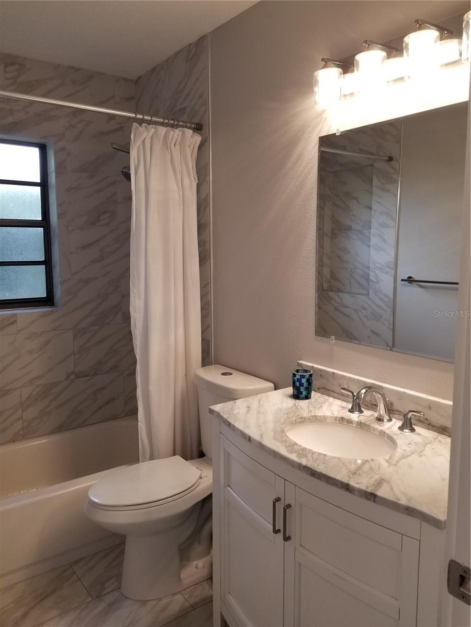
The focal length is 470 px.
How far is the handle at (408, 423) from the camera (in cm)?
143.3
